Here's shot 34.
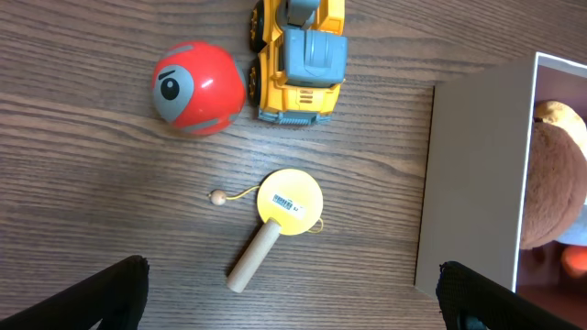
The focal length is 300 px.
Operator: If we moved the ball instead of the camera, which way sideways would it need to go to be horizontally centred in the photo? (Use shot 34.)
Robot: right
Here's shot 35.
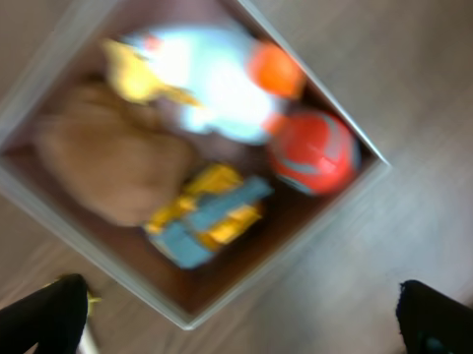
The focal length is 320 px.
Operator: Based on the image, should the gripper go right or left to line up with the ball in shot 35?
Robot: right
